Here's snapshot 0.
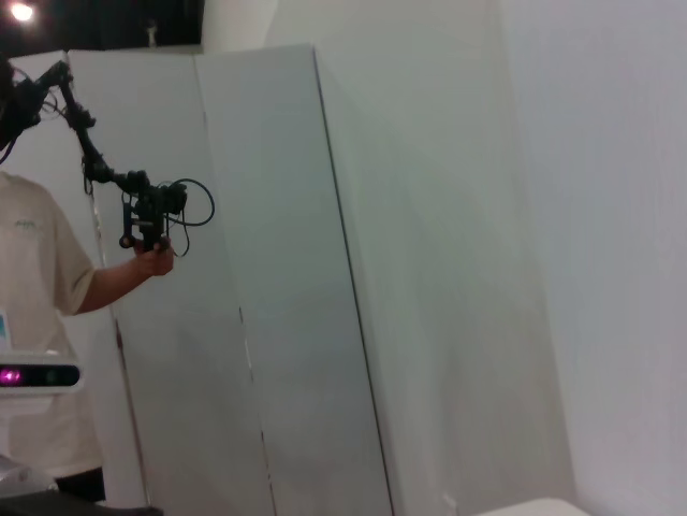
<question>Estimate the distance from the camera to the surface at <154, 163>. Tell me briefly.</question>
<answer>The camera is 173.3 cm from the surface at <154, 163>.</answer>
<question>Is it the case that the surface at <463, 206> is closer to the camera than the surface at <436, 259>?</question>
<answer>yes</answer>
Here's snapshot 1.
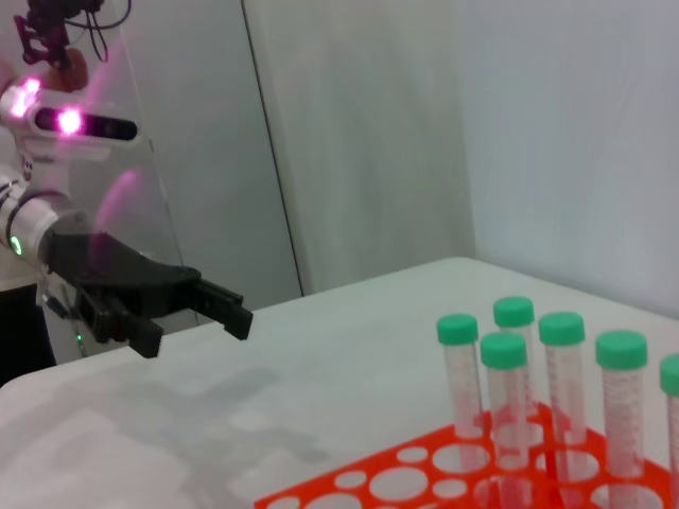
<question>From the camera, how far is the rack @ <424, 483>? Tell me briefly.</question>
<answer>Somewhere near 33.2 cm.</answer>
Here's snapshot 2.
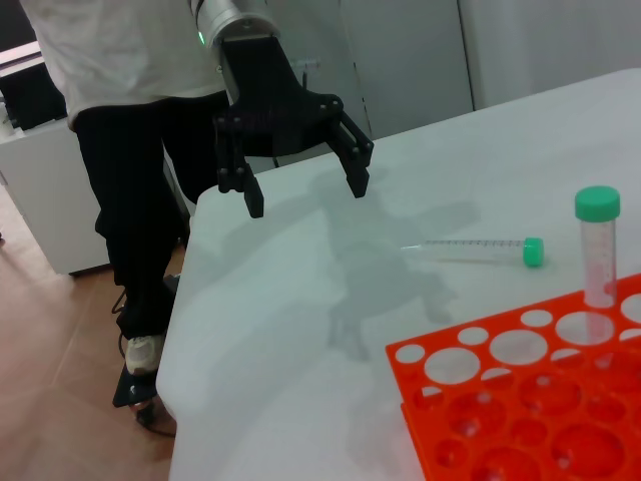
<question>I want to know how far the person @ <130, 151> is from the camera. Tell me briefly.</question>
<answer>Its depth is about 131.7 cm.</answer>
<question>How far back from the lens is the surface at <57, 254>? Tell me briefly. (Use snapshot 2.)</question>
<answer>The surface at <57, 254> sits about 261.3 cm away.</answer>
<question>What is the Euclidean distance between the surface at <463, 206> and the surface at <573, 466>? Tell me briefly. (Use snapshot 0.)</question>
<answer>~39.9 cm</answer>
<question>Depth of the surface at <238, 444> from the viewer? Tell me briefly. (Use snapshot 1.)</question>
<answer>I'd estimate 50.0 cm.</answer>
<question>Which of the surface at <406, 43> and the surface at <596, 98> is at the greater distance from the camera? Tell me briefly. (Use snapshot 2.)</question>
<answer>The surface at <406, 43> is further away.</answer>
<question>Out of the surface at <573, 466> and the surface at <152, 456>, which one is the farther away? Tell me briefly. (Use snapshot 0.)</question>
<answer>It would be the surface at <152, 456>.</answer>
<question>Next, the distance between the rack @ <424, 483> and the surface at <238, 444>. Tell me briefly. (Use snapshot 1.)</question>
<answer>About 21.1 cm, straight-line.</answer>
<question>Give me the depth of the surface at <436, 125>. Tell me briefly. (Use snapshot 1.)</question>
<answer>Roughly 100.6 cm.</answer>
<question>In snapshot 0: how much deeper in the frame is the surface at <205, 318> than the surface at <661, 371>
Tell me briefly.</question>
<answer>Estimated 123.8 cm.</answer>
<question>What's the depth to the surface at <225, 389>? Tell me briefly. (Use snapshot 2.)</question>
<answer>44.5 cm from the camera.</answer>
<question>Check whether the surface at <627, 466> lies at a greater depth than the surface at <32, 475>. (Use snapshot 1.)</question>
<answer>no</answer>
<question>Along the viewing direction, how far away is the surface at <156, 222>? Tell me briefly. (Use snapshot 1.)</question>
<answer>About 199.4 cm from the camera.</answer>
